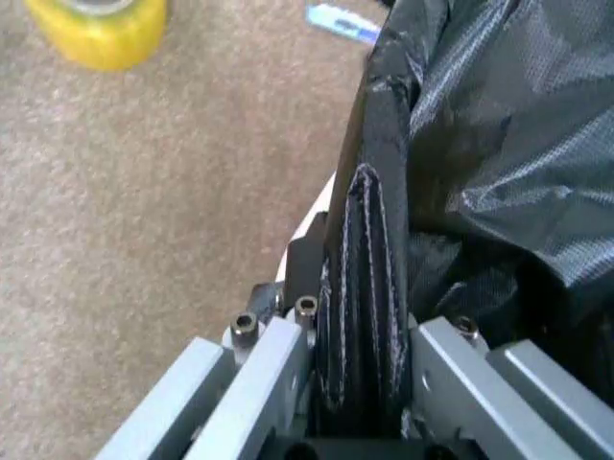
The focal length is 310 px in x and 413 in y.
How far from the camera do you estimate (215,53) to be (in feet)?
1.09

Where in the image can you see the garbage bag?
(499, 144)

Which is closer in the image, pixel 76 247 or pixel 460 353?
pixel 460 353

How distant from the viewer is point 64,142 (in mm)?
272

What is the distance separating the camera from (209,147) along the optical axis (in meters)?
0.32

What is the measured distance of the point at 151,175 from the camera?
29.5cm

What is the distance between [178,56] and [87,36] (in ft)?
0.26

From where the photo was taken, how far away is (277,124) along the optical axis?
0.35 m

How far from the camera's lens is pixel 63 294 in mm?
259

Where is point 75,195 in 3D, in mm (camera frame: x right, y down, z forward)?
(-200, -24, 271)

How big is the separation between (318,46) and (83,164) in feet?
0.89

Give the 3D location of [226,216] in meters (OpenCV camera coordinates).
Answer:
(-0.078, -0.012, 0.317)

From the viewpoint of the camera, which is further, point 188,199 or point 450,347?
point 188,199

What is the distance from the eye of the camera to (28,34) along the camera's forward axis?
0.27m

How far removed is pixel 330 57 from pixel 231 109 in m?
0.14

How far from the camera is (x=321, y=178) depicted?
1.188 ft

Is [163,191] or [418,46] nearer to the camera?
[418,46]

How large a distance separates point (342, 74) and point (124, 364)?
1.094 feet
